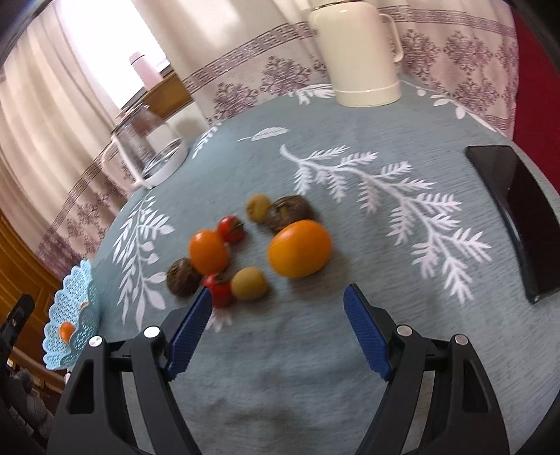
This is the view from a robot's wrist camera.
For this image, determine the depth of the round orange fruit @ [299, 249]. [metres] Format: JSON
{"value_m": 0.137}
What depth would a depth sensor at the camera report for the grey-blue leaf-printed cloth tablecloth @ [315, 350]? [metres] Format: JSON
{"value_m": 0.117}
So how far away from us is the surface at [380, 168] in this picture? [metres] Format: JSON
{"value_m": 0.185}
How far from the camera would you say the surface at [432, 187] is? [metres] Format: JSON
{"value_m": 0.148}
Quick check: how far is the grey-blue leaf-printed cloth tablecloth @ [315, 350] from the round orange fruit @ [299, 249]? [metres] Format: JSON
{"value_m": 0.066}
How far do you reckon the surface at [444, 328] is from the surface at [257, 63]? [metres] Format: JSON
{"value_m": 0.618}
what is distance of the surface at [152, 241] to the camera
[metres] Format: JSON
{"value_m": 0.288}
